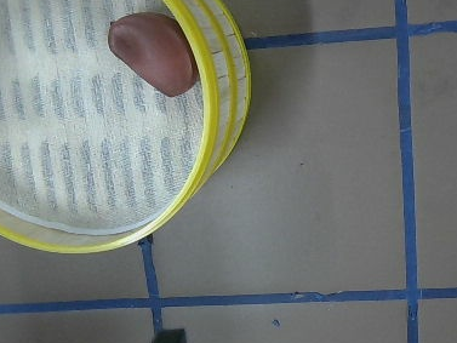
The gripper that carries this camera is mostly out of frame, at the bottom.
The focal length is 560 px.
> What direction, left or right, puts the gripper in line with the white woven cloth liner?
left
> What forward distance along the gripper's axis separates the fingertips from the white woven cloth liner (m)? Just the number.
0.265
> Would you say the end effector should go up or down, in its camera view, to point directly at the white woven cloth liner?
up
